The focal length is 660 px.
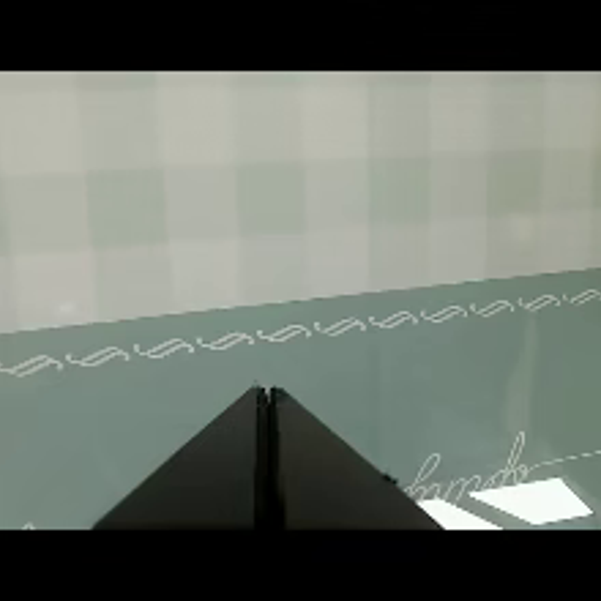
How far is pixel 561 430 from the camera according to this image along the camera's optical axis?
1.507 feet

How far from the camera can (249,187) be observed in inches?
14.18

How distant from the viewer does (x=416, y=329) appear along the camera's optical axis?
1.345 feet

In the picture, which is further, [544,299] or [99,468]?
[544,299]

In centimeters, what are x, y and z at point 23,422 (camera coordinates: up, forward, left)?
(-6.4, 34.1, 14.7)

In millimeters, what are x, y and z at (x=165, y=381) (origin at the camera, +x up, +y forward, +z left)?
(-45, 363, 75)

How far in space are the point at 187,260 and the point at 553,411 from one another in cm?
27.3

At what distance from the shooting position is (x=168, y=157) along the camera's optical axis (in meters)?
0.343

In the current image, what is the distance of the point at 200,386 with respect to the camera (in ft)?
1.215

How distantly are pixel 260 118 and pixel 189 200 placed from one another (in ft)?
0.192

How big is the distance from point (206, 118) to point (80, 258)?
0.098 meters

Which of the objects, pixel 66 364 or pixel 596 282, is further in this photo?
pixel 596 282

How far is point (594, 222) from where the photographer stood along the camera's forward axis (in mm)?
439

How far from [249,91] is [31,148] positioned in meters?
0.115

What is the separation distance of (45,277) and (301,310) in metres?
0.142

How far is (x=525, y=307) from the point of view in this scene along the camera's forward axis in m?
0.434

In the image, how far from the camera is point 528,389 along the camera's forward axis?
1.460 ft

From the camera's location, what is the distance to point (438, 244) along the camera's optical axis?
0.404 m

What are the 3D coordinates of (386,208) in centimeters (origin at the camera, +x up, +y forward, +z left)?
(5.4, 38.9, -5.1)

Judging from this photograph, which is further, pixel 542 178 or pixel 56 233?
pixel 542 178

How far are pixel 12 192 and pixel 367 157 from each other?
0.192m
